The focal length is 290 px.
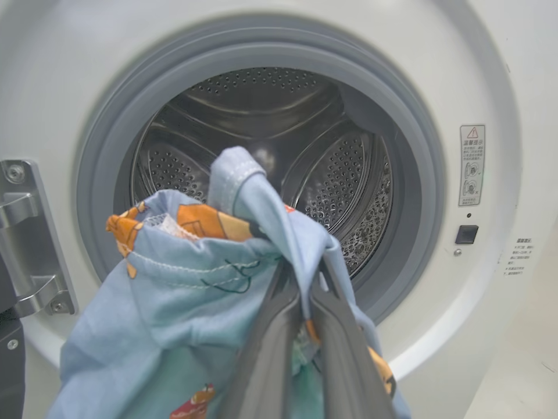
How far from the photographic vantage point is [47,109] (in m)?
0.168

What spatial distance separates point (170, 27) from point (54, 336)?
251 millimetres

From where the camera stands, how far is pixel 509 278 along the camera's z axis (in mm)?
256

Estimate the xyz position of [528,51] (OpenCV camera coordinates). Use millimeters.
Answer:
(180, -114, 183)

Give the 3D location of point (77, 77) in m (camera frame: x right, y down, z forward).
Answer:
(-0.113, -0.074, 0.160)

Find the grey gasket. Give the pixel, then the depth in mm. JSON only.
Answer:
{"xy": [102, 174], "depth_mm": 192}

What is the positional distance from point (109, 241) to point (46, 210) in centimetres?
4.3

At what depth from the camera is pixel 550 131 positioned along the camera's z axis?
0.677 ft

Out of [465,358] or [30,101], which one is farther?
[465,358]

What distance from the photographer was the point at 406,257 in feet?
0.869

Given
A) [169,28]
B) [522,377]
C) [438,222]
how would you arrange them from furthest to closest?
[522,377] → [438,222] → [169,28]

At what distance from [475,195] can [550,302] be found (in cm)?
78.0

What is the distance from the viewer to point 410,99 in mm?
201

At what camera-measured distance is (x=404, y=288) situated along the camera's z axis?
0.896 ft

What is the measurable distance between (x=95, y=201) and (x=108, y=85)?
0.259 ft

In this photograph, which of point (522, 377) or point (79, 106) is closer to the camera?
point (79, 106)

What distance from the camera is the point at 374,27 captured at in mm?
174

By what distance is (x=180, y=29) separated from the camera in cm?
15.3
